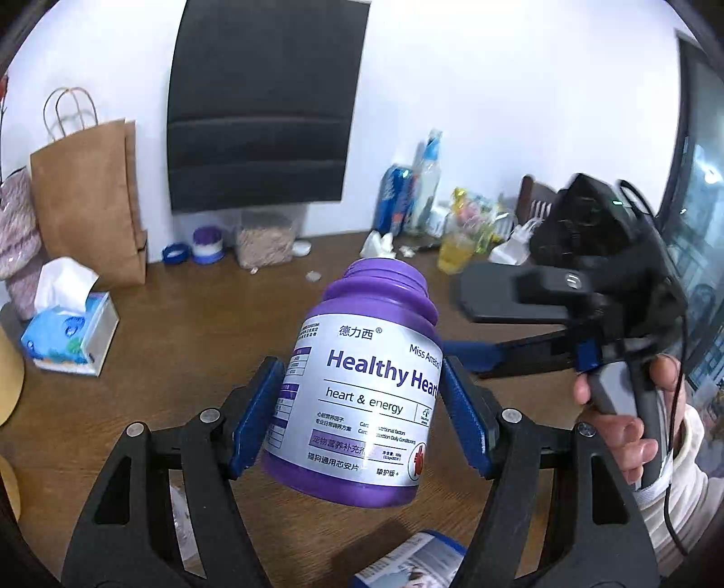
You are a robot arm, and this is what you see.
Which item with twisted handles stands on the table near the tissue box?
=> A paper bag stands on the table near the tissue box.
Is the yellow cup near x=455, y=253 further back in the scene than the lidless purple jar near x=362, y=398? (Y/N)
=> Y.
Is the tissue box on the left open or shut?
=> The tissue box is open, with a tissue protruding from its top.
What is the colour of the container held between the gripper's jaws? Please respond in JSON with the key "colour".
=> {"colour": "purple"}
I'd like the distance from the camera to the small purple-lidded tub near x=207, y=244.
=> Around 16.8 inches.
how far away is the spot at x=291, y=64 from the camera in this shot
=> Looks like 10.3 inches.
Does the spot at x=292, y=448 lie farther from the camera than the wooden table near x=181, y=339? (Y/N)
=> N.
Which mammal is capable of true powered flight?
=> The bat
